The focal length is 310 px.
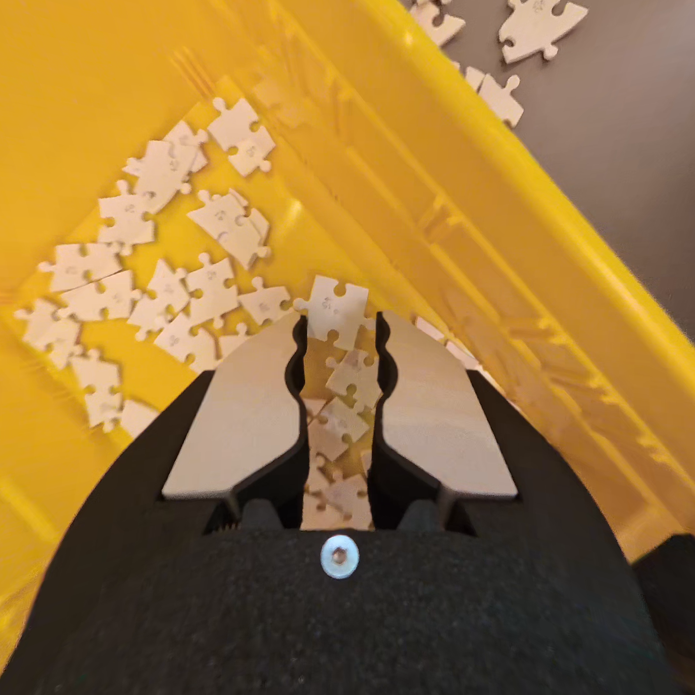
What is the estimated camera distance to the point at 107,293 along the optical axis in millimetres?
168

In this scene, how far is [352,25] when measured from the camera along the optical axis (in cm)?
6.7

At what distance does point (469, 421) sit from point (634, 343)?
0.131 feet

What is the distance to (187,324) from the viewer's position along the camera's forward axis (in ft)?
0.55

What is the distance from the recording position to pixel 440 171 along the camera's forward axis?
0.262ft

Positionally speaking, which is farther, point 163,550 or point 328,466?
point 328,466

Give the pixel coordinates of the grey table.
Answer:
[638, 147]

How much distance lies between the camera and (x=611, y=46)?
0.15m

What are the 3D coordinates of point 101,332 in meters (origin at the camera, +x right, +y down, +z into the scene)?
(-0.136, -0.008, 0.172)

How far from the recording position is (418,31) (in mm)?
60

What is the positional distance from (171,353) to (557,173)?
221mm

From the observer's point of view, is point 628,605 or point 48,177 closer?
point 628,605

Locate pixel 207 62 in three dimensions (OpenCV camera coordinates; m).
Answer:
(-0.066, -0.135, 0.144)

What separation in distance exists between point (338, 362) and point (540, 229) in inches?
4.55

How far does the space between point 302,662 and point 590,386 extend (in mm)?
100

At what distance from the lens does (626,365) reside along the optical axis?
0.08 meters

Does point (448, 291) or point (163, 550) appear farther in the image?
point (448, 291)

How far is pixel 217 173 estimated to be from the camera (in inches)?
6.34

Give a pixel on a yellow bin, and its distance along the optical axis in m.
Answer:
(92, 66), 0.117 m
